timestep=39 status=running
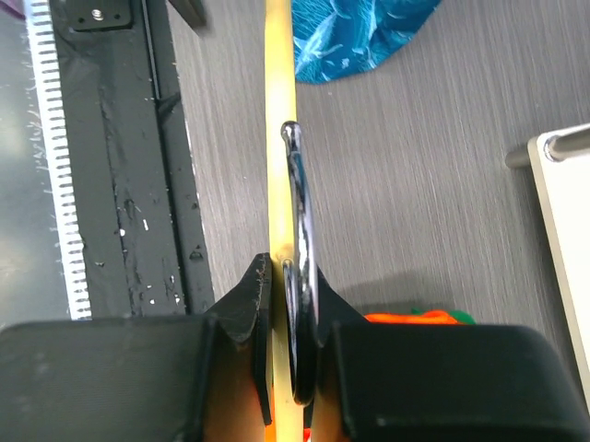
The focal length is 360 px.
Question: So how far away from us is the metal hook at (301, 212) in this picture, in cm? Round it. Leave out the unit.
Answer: 10

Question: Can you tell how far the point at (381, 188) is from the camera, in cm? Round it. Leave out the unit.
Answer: 44

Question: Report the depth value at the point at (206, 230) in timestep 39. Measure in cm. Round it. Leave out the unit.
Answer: 42

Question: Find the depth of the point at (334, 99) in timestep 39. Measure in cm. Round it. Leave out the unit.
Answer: 43

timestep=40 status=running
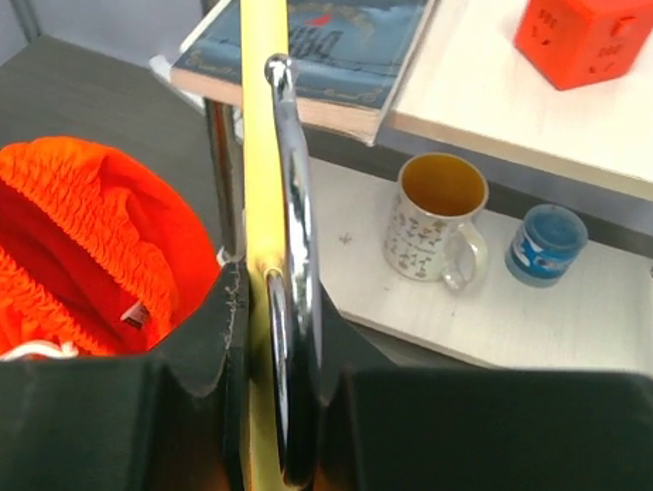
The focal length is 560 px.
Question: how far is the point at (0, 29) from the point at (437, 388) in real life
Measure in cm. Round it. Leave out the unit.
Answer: 112

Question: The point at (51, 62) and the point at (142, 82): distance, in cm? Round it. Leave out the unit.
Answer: 18

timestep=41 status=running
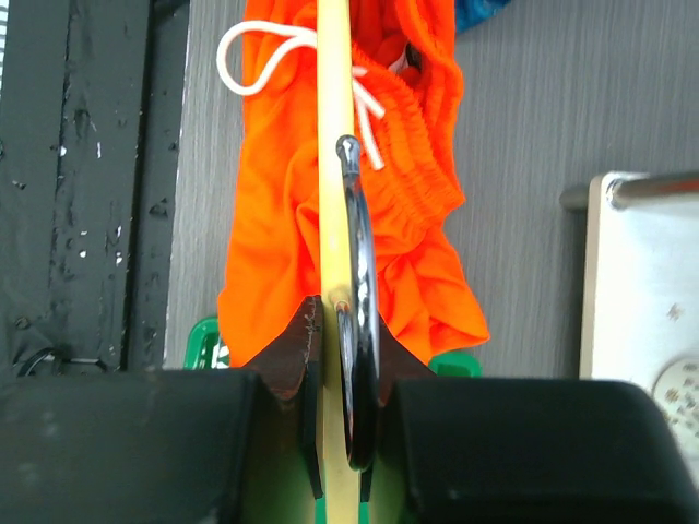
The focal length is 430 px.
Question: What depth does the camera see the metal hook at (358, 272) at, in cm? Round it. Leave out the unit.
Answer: 11

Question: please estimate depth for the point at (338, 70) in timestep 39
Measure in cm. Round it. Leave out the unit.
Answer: 43

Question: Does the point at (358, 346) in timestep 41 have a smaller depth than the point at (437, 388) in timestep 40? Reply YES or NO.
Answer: NO

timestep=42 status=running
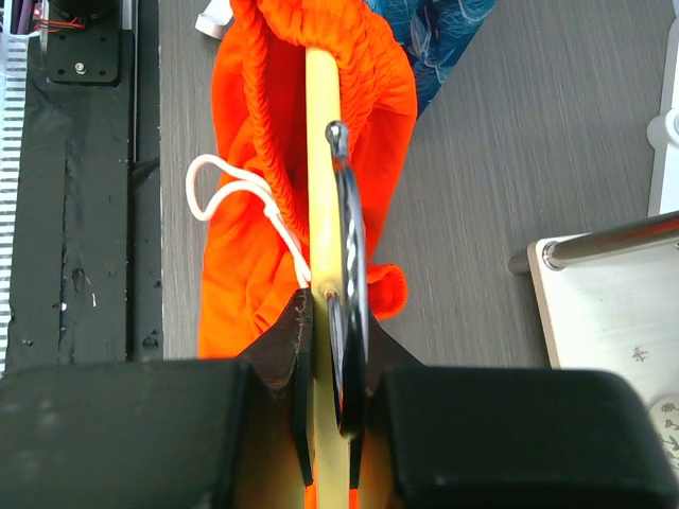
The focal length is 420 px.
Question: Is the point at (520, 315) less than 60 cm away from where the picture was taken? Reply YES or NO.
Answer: YES

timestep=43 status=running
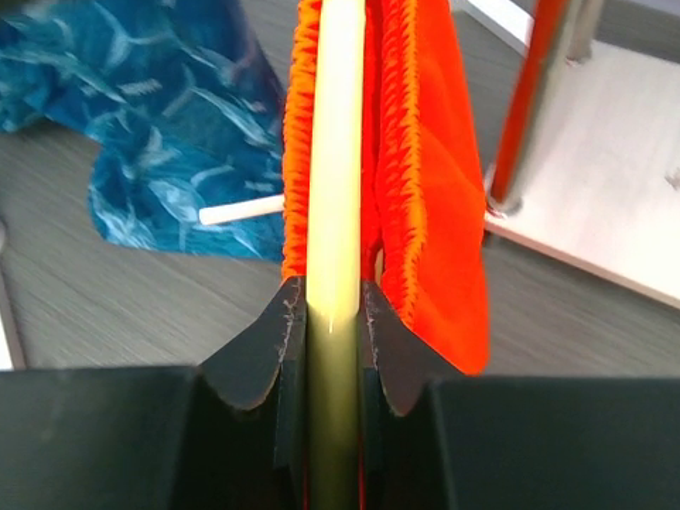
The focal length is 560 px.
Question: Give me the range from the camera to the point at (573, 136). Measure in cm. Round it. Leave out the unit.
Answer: 44

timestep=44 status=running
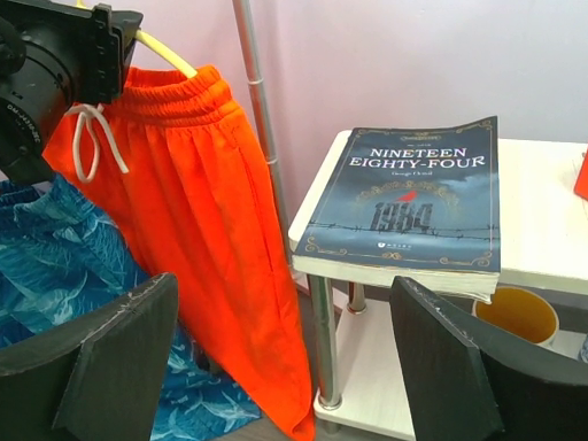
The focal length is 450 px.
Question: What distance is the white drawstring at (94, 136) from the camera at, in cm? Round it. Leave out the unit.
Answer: 44

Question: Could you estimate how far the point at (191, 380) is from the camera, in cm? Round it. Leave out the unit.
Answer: 57

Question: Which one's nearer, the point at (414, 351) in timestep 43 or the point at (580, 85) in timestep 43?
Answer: point at (414, 351) in timestep 43

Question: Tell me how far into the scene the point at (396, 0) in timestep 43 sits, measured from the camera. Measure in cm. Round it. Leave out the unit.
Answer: 17

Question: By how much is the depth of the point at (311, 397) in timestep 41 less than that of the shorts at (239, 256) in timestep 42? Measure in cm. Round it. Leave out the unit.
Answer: 29

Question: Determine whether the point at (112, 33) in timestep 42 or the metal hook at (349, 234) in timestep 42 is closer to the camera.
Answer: metal hook at (349, 234) in timestep 42

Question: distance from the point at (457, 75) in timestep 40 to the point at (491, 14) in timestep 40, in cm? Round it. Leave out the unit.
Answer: 9

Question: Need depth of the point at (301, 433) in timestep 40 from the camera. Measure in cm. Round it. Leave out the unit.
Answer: 9

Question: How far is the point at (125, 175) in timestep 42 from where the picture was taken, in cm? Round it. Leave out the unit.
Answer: 43

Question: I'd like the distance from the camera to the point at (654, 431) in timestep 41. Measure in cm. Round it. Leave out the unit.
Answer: 3

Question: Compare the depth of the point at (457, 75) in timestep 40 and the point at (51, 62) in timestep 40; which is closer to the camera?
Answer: point at (457, 75) in timestep 40

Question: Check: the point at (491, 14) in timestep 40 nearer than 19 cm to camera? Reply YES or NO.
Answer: NO

